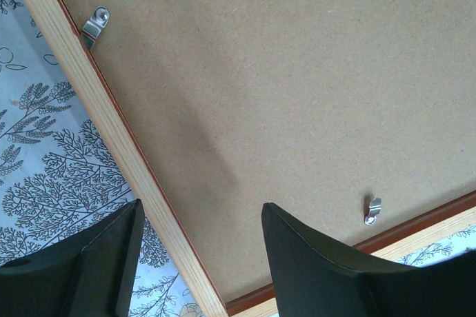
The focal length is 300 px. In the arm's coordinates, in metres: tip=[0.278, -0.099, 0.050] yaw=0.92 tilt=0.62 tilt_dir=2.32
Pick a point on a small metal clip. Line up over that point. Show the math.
Small metal clip: pixel (374, 206)
Where the gripper would land: (197, 185)
Gap right in the image ≈ 0.119 m
Gap up in the image ≈ -0.019 m
Image right, in the arm's axes = (cos(yaw), sin(yaw)) = (cos(0.92), sin(0.92)) = (0.606, 0.796)
Image up, in the arm's axes = (-sin(yaw), cos(yaw)) = (-0.796, 0.606)
Move = gap right * image right + gap up * image up = 0.119 * (0.606, 0.796) + (-0.019) * (-0.796, 0.606) = (0.087, 0.083) m
New position = tip + move = (0.278, -0.099) + (0.087, 0.083) = (0.365, -0.016) m
Distance to move = sqrt(0.087^2 + 0.083^2) = 0.120 m
Lined up to begin with (within 0.02 m)? 0.120 >= 0.02, so no
